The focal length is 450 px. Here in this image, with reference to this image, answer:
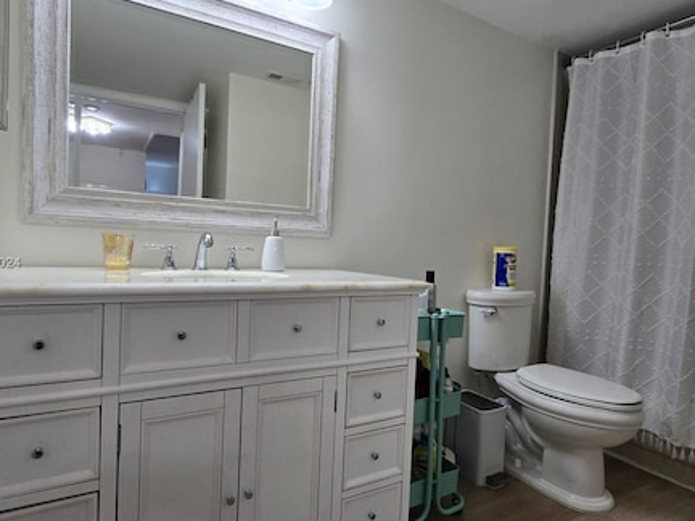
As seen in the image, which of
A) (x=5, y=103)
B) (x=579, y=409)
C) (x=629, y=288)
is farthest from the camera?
(x=629, y=288)

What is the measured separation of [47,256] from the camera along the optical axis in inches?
50.4

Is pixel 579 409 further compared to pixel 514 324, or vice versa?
pixel 514 324

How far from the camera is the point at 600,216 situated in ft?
7.53

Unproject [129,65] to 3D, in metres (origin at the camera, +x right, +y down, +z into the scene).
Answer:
(-0.70, -0.63, 1.40)

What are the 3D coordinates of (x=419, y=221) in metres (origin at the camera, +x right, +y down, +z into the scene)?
(0.32, -0.18, 2.06)

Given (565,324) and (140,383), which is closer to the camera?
(140,383)

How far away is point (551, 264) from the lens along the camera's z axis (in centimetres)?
253

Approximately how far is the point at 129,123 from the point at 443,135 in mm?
1348

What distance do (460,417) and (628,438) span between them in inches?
25.3

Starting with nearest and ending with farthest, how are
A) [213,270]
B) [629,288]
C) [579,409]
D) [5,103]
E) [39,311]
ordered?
[39,311]
[5,103]
[213,270]
[579,409]
[629,288]

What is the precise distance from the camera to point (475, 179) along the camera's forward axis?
223 cm

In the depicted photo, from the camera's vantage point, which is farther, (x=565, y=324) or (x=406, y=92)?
(x=565, y=324)

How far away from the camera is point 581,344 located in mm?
2337

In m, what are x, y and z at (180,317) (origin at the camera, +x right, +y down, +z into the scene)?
(-0.39, 0.13, 1.02)

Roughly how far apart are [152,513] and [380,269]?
4.09 ft

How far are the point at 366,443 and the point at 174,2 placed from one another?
1.52 m

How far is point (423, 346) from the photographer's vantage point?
6.50 feet

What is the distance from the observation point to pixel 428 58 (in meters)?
2.03

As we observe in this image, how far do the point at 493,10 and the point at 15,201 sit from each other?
2.11m

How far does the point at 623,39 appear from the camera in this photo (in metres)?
2.33

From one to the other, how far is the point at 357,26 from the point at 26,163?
1.31 metres

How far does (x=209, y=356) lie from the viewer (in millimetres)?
1060
